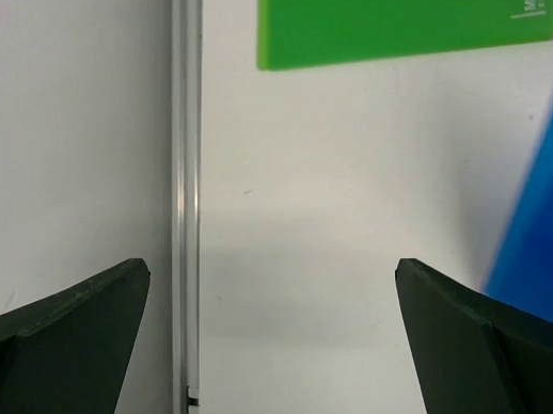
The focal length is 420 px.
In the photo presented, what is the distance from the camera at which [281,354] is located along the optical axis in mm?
372

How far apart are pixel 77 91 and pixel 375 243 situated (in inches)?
12.27

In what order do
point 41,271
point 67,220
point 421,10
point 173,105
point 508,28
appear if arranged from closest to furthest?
point 508,28 < point 421,10 < point 41,271 < point 67,220 < point 173,105

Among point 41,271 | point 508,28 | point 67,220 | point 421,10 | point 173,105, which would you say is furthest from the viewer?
point 173,105

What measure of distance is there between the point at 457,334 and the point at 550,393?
3.5 centimetres

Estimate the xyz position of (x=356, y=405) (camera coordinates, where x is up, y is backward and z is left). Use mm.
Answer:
(-170, -347, -68)

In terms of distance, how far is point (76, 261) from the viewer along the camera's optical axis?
0.398 meters

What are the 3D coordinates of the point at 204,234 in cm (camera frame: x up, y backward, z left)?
(-2.6, -40.3, 6.9)

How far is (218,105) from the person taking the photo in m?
0.401

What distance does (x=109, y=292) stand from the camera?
0.119 meters

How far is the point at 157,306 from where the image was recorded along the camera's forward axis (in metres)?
0.484

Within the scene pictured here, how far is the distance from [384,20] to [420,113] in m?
0.084

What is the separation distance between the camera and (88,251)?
41.2 centimetres

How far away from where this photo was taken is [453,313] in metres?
0.098

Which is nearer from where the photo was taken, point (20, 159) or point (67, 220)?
point (20, 159)

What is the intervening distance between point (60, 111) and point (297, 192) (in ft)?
0.749

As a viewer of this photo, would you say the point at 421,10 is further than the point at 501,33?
Yes

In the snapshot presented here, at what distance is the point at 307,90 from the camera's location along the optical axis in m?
0.371

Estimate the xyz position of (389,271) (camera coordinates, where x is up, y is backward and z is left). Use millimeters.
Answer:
(-53, -341, -93)

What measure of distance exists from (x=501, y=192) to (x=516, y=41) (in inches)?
4.50

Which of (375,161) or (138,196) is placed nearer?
(375,161)

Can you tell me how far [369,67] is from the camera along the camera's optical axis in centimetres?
35.2

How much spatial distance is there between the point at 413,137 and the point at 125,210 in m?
0.305
